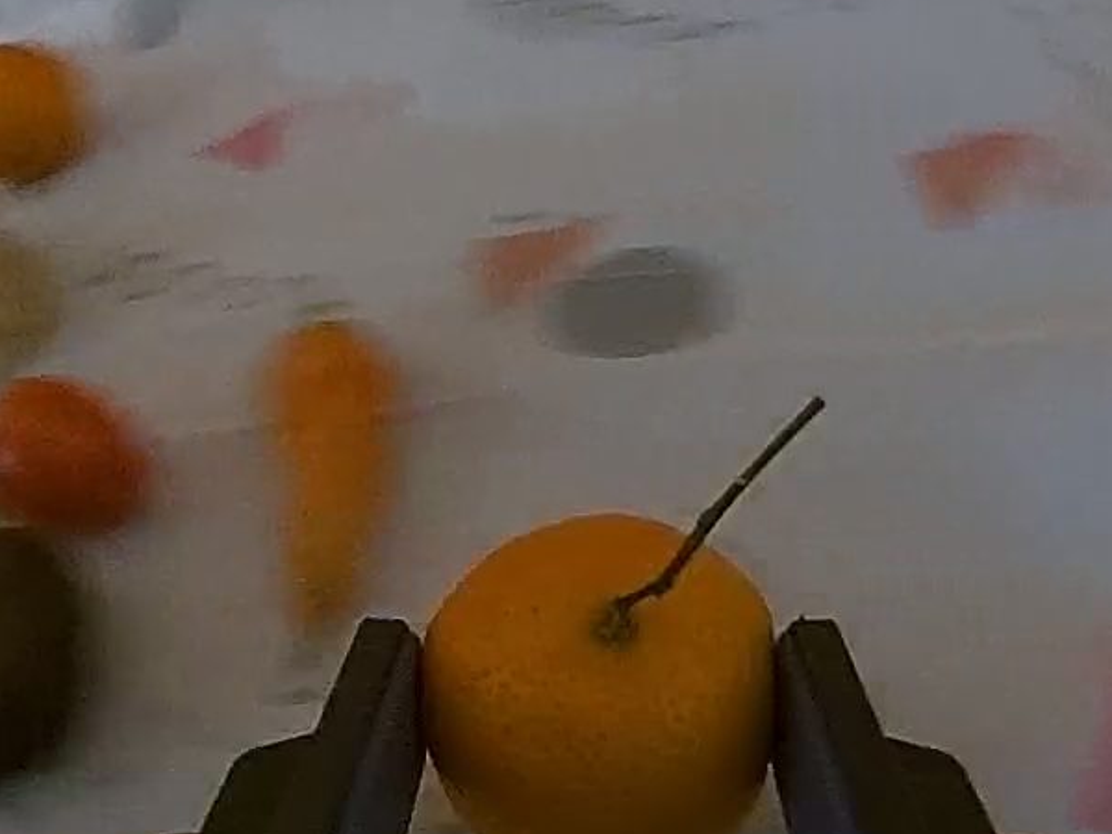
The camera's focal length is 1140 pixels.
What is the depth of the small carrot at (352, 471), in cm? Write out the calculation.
Physical span ≈ 1.8 cm
Opposite edges: (280, 479), (392, 467)
Span in pixels = sqrt((392 - 280)^2 + (479 - 467)^2) = 113 px
Distance = focal length * physical span / span in pixels = 1140 * 1.8 / 113 = 18.2 cm
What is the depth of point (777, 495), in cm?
16.8
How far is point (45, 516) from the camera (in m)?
0.179
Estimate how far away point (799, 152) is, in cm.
22.2
